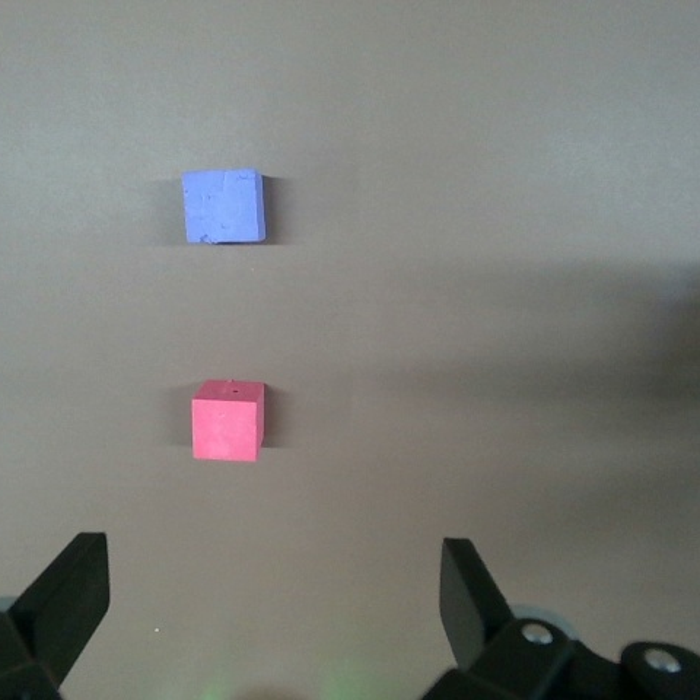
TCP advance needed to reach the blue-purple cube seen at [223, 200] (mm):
326
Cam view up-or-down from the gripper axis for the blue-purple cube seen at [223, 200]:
up
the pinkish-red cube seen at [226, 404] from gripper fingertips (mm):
361
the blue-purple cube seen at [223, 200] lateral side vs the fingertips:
left
